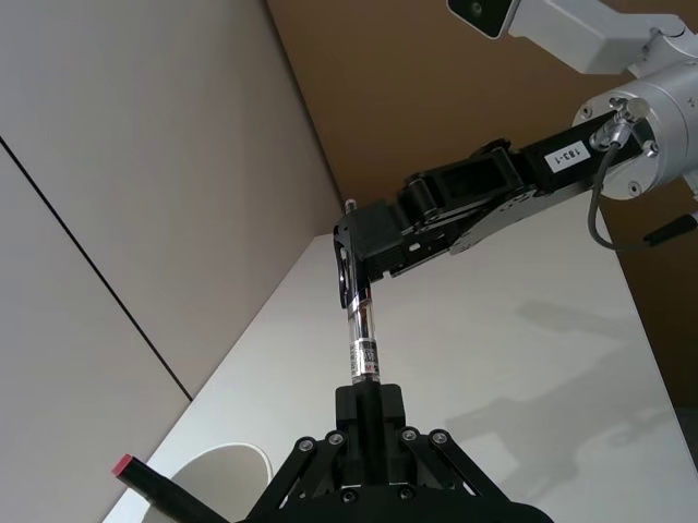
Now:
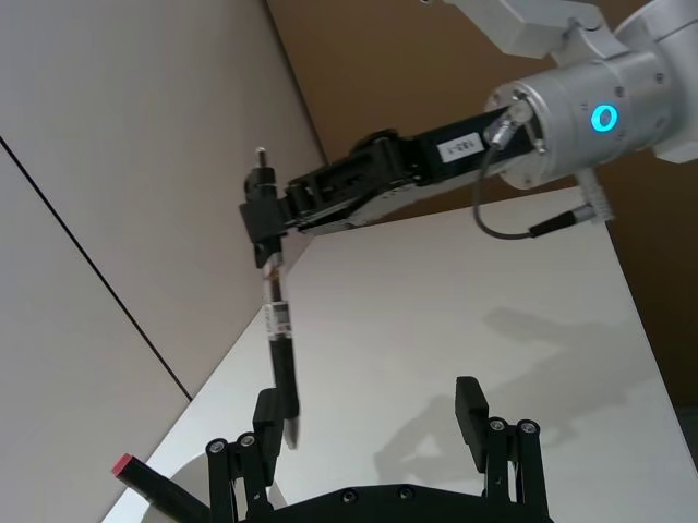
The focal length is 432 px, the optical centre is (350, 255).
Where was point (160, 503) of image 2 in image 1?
[161, 504]
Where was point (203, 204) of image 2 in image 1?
[203, 204]
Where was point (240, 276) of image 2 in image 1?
[240, 276]
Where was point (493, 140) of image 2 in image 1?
moved
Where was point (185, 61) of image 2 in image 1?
[186, 61]
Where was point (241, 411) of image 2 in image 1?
[246, 412]
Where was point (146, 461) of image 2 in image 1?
[147, 461]
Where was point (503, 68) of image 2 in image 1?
[503, 68]
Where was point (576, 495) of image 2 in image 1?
[577, 496]
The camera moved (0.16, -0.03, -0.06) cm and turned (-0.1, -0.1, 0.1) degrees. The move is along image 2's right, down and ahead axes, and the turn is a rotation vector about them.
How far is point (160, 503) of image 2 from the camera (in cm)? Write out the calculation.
In image 1: (161, 504)
Lens distortion: small
Without the rotation = (161, 504) rotated by (0.1, 0.1, -0.1) degrees = (163, 503)
Shift in x = 163 - 160 = 3 px, too small to triangulate
Depth by eye ≈ 26.5 cm
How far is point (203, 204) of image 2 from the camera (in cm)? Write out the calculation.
In image 1: (203, 204)
Lens distortion: small
Without the rotation = (203, 204) rotated by (0.1, 0.1, -0.1) degrees = (204, 204)
Shift in x = 204 - 203 = 1 px, too small to triangulate
Depth by eye ≈ 61.4 cm
